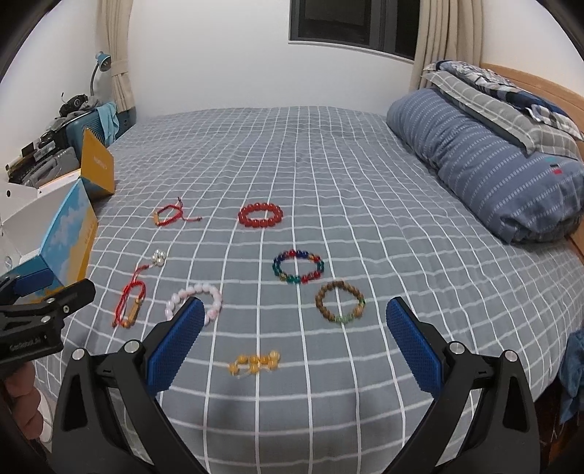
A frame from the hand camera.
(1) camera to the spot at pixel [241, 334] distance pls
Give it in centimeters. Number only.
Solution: 22.6
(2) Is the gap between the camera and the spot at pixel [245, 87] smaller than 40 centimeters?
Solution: no
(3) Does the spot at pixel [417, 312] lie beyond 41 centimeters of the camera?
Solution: no
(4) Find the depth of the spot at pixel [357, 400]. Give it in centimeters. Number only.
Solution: 17.3
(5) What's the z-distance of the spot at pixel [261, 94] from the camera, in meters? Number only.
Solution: 1.009
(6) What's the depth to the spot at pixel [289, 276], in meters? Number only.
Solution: 0.288
